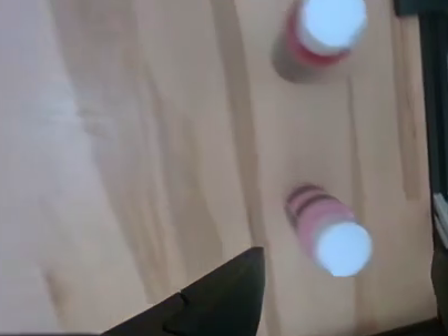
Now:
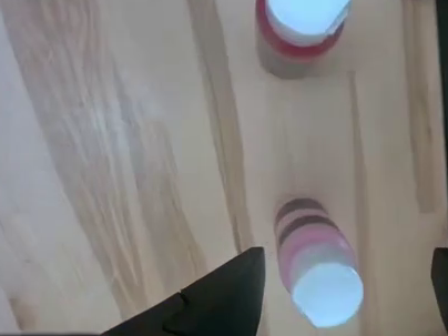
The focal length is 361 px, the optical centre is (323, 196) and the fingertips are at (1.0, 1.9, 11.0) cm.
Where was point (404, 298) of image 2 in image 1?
[393, 274]
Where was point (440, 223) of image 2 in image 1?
[424, 209]
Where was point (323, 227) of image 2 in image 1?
[330, 203]
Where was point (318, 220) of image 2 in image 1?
[326, 197]
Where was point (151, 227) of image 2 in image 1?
[175, 212]
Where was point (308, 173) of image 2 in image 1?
[312, 164]
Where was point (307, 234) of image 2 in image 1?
[322, 208]
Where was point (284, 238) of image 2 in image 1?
[299, 213]
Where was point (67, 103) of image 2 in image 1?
[105, 101]
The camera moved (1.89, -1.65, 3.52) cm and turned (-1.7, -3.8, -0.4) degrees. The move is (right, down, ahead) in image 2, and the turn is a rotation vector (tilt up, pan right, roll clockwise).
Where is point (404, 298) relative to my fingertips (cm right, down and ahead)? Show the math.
Match in image 1: (393, 274)
Lens distortion: small
With the camera's turn undone = (393, 274) rotated by (1.7, 3.8, 0.4) degrees = (417, 265)
Disparity in y = 265 - 298 = -33 px
Pixels from centre = 265 - 196 = 69 px
Depth = (focal length * move down - pixels from centre * move ahead) / disparity = (361 * (-1.65) - 69 * 3.52) / (-33) = (-595.65 - 242.88) / (-33) = -838.53 / (-33) = 25.4 cm
Right of the camera = (x - centre x) * depth / focal length = (404 - 323) * 25.4 / 361 = 5.7 cm
Down from the camera = (y - centre y) * depth / focal length = (298 - 196) * 25.4 / 361 = 7.2 cm
Offset = (right, down, depth) - fingertips = (5.7, 7.2, 25.4) - (1.0, 1.9, 11.0) = (4.7, 5.3, 14.4) cm
Between the fingers? no
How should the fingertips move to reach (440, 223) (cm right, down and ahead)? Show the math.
Match in image 1: (424, 209)
Lens distortion: small
With the camera's turn undone = (424, 209) rotated by (1.7, 3.8, 0.4) degrees = (450, 199)
Disparity in y = 199 - 223 = -24 px
Pixels from centre = 199 - 196 = 3 px
Depth = (focal length * move down - pixels from centre * move ahead) / disparity = (361 * (-1.65) - 3 * 3.52) / (-24) = (-595.65 - 10.56) / (-24) = -606.21 / (-24) = 25.3 cm
Right of the camera = (x - centre x) * depth / focal length = (440 - 323) * 25.3 / 361 = 8.2 cm
Down from the camera = (y - centre y) * depth / focal length = (223 - 196) * 25.3 / 361 = 1.9 cm
Offset = (right, down, depth) - fingertips = (8.2, 1.9, 25.3) - (1.0, 1.9, 11.0) = (7.2, 0.0, 14.3) cm
Between the fingers? no
